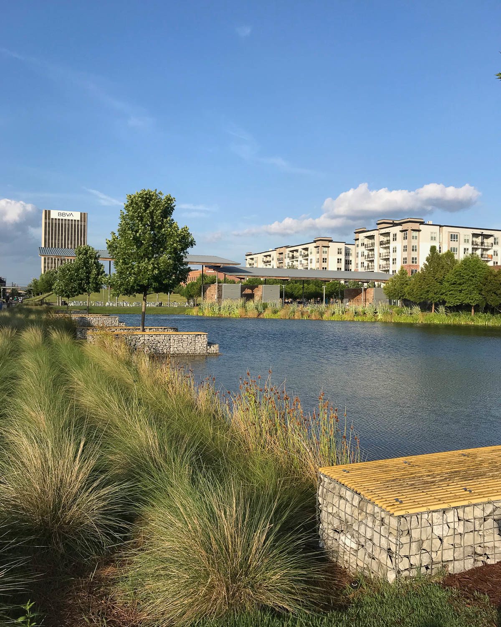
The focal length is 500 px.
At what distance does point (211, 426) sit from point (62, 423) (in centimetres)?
145

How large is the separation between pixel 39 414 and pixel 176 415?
4.39 feet

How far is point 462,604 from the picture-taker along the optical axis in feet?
7.98

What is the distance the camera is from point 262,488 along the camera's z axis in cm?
364

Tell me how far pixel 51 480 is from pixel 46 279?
63.2 metres

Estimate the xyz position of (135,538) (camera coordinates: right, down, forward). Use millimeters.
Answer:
(-744, 1451, 3264)

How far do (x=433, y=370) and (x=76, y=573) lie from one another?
11.5m

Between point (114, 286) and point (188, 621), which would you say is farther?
point (114, 286)

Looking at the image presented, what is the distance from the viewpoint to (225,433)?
491 cm

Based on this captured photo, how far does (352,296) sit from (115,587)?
52.8 metres

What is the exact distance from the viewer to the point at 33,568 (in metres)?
2.79

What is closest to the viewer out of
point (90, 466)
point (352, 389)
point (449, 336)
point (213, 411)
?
point (90, 466)

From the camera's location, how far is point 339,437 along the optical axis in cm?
602

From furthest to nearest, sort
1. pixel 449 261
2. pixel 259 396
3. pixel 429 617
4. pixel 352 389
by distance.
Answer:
pixel 449 261
pixel 352 389
pixel 259 396
pixel 429 617

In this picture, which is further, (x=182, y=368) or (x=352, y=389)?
(x=352, y=389)

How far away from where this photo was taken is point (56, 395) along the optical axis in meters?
5.47

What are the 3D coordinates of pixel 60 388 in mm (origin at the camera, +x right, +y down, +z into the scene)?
(-2318, 910, 6164)

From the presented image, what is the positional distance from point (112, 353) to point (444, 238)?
68.8 m

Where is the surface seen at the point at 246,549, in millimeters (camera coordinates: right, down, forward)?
(-23, 1218, 2613)

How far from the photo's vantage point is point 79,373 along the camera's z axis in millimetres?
6965

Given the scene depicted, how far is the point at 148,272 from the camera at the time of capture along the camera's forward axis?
55.2 ft

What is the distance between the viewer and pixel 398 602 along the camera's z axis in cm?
246

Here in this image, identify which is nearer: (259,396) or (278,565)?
(278,565)
